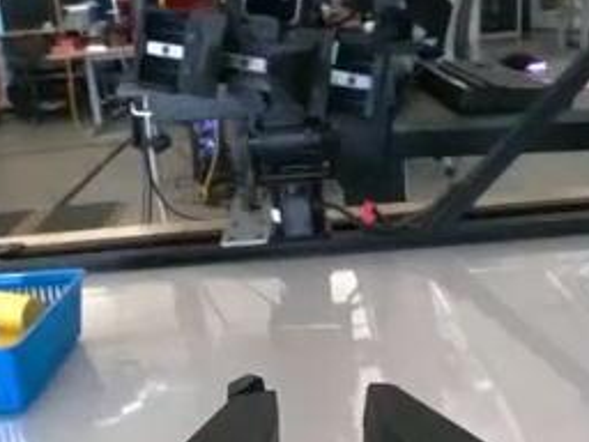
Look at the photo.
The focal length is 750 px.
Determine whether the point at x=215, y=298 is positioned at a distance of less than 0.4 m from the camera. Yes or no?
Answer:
no
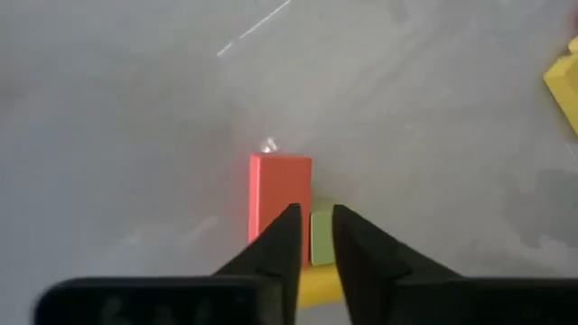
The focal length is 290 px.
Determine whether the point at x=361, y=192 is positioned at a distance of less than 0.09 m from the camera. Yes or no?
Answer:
no
